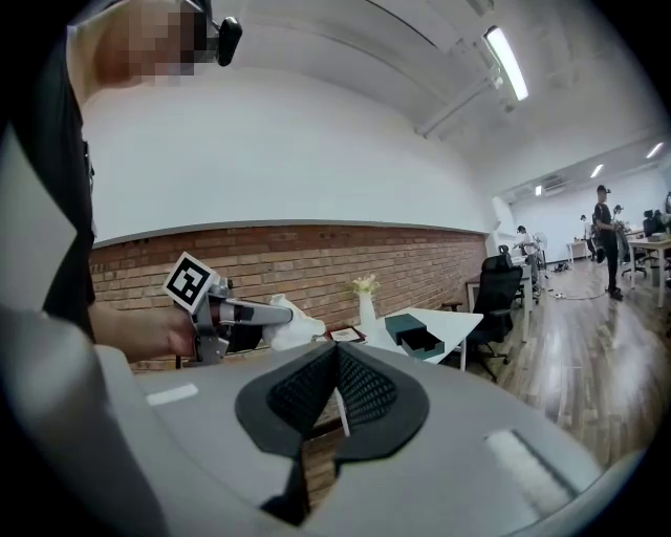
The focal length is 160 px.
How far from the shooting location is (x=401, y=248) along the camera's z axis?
128.8 centimetres

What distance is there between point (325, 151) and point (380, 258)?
0.860m

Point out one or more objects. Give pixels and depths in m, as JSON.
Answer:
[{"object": "box", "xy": [414, 337], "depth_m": 0.636}]

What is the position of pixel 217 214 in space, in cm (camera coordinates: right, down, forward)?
(-59.2, -24.2, 63.8)

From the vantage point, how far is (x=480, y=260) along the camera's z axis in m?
2.132

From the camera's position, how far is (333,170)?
94.6cm

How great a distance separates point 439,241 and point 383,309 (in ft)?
3.558

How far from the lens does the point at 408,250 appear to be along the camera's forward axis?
1324 millimetres

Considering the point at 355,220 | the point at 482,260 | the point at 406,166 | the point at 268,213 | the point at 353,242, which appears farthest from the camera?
the point at 482,260

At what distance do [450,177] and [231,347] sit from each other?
262.8 cm

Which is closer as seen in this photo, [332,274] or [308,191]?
[308,191]

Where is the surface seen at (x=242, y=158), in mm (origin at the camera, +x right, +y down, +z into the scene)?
(-545, -593, 711)

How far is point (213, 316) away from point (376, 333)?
2.704 feet

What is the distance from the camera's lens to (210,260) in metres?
0.705

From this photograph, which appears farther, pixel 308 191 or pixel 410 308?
pixel 410 308

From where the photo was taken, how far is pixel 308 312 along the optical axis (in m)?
0.895

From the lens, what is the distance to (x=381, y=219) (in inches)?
41.42

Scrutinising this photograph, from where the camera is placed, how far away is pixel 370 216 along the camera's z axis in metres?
1.015
